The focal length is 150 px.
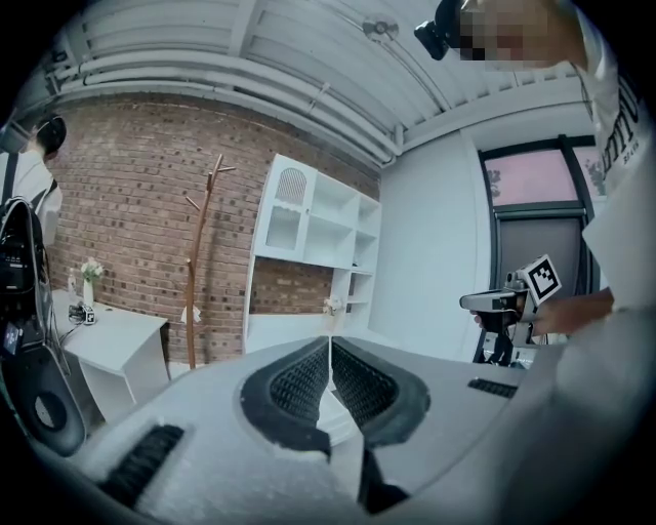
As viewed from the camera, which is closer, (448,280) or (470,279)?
(470,279)

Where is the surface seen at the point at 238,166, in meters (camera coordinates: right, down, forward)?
(-0.692, -0.749, 0.989)

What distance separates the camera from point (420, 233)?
1340 mm

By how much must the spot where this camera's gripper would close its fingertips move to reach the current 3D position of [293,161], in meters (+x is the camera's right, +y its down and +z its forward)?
(-0.230, -0.718, 0.785)

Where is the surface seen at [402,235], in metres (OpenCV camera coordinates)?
(0.775, -0.289, 1.508)

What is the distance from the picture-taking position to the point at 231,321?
3.348 ft

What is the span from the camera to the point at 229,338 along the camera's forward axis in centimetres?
100.7

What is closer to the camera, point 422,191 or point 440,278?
point 440,278

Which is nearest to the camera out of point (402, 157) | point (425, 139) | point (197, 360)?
point (197, 360)

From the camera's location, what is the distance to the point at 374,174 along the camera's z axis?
5.842ft

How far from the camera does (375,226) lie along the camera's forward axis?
1.385 meters

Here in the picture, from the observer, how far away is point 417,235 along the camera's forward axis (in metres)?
1.364

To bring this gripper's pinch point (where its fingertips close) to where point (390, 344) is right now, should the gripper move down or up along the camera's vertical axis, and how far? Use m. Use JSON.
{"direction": "down", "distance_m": 0.596}

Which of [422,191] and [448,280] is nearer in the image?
[448,280]

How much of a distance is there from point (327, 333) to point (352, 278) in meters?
0.639

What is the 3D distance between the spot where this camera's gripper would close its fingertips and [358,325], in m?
1.405

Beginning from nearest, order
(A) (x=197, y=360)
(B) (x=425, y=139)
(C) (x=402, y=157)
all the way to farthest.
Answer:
(A) (x=197, y=360) → (B) (x=425, y=139) → (C) (x=402, y=157)

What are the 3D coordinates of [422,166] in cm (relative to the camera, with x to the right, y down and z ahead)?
(101.7, -103.5, 134.9)

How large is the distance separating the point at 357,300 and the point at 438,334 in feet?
2.474

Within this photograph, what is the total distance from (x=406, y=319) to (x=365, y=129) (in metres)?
1.793

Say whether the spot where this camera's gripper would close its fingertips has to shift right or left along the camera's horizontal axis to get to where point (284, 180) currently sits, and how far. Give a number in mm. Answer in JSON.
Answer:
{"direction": "left", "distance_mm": 276}

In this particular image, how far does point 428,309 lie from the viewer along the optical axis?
1173 millimetres

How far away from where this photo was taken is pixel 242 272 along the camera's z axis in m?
1.062

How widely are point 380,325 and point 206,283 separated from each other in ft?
5.383

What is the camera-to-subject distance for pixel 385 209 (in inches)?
67.73

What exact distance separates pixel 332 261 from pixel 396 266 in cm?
68.2

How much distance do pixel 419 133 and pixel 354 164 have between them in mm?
821
